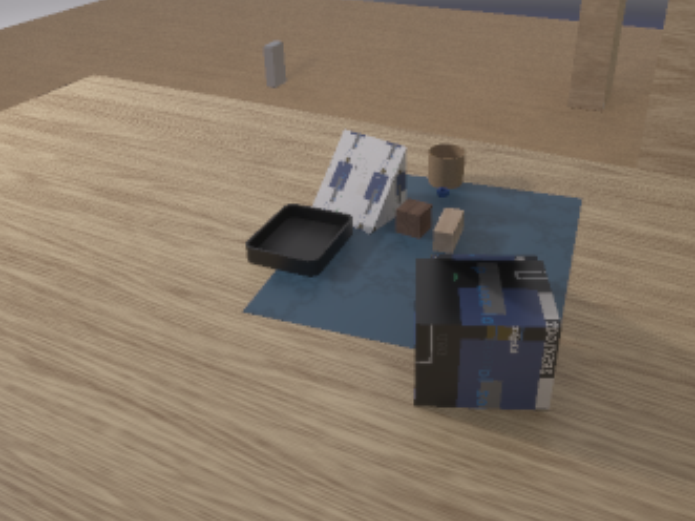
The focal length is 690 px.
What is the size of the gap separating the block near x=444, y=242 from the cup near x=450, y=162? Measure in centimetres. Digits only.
10.9

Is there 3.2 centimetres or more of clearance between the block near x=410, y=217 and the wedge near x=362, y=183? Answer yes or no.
No

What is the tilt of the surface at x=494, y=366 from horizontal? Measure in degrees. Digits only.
90

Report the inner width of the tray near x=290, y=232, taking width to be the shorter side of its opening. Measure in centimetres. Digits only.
9.9

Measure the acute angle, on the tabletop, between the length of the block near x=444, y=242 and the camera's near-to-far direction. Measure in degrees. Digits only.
22

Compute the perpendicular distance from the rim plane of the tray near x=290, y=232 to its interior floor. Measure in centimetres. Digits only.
2.1

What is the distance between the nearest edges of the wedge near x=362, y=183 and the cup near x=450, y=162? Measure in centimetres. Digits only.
8.0

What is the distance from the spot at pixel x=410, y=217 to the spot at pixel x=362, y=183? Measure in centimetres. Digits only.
9.5

